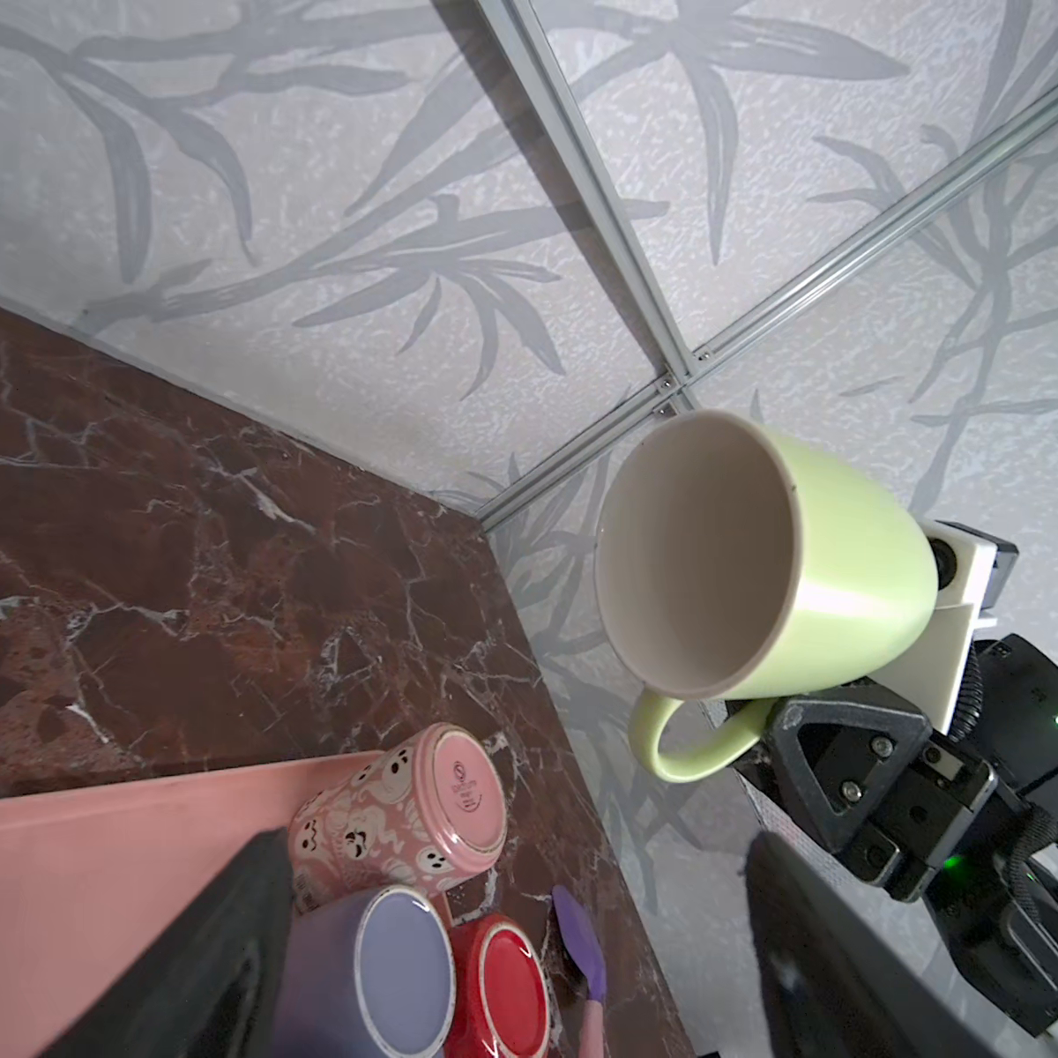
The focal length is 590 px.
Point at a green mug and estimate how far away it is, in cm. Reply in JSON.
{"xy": [806, 548], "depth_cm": 15.0}
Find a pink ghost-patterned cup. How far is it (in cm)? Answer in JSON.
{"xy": [413, 824], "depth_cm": 33.7}
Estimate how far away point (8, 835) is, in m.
0.267
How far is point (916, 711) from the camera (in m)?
0.243
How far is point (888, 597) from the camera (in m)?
0.181
